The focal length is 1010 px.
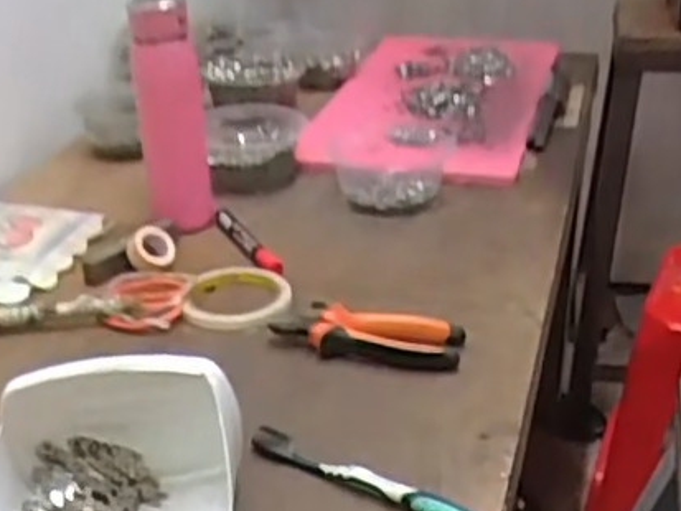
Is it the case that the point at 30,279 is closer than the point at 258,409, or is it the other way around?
the point at 258,409

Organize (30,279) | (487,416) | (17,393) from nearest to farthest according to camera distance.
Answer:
(17,393)
(487,416)
(30,279)

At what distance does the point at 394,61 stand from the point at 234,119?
39.1 centimetres

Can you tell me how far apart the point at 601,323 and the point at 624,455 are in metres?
0.68

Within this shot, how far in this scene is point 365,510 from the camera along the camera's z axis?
0.62 meters

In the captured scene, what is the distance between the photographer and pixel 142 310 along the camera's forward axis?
2.752 ft

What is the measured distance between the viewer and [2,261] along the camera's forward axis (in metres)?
0.92

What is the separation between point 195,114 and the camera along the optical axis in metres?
1.05

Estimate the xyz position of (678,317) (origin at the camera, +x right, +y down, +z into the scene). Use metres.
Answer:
(0.466, 0.086, 1.390)

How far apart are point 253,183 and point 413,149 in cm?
18.6

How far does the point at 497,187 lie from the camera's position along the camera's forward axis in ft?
3.59

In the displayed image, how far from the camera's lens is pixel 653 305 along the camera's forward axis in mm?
1432

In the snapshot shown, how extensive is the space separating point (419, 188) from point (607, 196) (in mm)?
759

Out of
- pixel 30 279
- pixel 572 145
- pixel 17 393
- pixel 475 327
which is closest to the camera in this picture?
pixel 17 393

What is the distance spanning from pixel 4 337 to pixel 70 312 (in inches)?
2.22

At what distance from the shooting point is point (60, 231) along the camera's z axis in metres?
0.98

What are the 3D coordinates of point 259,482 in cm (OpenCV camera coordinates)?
(-5.3, 14.8, 65.5)

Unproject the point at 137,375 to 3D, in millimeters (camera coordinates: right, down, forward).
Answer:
(-122, 72, 606)

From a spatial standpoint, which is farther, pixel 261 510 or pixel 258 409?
pixel 258 409

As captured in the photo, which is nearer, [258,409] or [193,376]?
[193,376]

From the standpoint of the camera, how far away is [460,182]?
1.10 metres

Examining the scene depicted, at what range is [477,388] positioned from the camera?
2.411 ft

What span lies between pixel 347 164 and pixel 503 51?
0.50 metres
